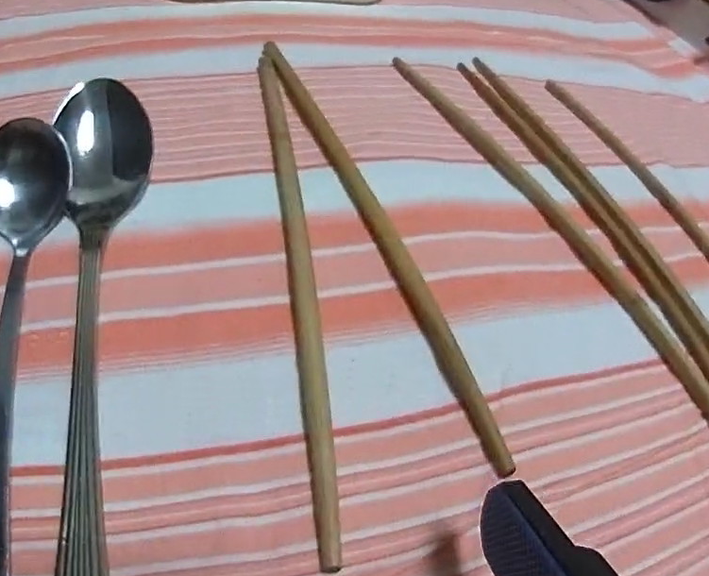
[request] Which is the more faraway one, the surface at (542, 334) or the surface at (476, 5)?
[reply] the surface at (476, 5)
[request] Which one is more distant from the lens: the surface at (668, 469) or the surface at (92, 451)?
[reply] the surface at (668, 469)
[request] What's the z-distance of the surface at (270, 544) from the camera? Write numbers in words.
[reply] five inches
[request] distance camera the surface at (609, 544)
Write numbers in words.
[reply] five inches
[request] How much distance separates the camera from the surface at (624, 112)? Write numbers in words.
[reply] thirteen inches
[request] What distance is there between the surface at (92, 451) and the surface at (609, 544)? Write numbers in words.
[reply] five inches
